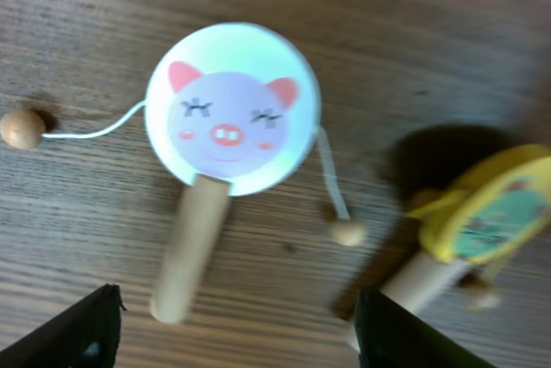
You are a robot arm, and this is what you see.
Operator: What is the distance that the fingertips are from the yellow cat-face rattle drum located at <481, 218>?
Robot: ~8 cm
